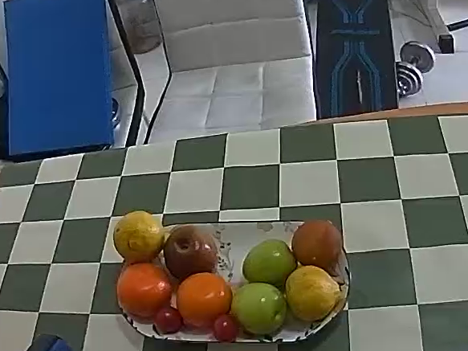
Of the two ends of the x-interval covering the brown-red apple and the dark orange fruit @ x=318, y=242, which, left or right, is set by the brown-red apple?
Left.
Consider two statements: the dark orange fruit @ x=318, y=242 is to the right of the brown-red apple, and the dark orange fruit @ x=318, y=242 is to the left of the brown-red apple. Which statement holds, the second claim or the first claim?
The first claim.
